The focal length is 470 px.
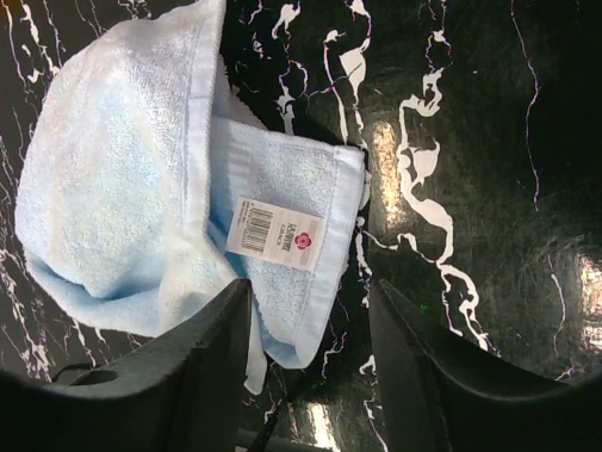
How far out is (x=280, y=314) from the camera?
264mm

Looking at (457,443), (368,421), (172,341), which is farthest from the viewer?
(368,421)

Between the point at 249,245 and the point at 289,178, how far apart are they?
0.137 ft

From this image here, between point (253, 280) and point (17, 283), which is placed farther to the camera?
point (17, 283)

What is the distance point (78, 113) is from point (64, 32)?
78 millimetres

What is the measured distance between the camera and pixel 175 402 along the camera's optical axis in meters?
0.071

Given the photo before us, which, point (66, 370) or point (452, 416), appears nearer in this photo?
point (452, 416)

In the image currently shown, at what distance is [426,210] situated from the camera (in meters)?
0.246

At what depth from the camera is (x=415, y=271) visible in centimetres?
25.9

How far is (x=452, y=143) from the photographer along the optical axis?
22.9 centimetres

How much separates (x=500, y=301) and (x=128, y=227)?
0.794ft

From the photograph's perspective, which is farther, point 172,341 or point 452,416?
point 172,341

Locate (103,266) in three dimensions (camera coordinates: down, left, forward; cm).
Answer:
(2.9, 14.3, 34.1)

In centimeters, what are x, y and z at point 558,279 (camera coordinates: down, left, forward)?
(2.6, -12.5, 22.1)

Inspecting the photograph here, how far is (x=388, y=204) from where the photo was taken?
0.256 m

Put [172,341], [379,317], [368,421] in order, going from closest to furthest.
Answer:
[172,341] < [379,317] < [368,421]

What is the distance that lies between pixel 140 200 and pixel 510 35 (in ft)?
0.774

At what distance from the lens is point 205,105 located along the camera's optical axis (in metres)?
0.231

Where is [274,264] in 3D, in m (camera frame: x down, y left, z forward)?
(0.021, 0.014, 0.256)

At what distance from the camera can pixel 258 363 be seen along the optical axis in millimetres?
320

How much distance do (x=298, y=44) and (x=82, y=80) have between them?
15.3 centimetres

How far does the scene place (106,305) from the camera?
359 mm

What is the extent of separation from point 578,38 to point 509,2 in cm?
3.3
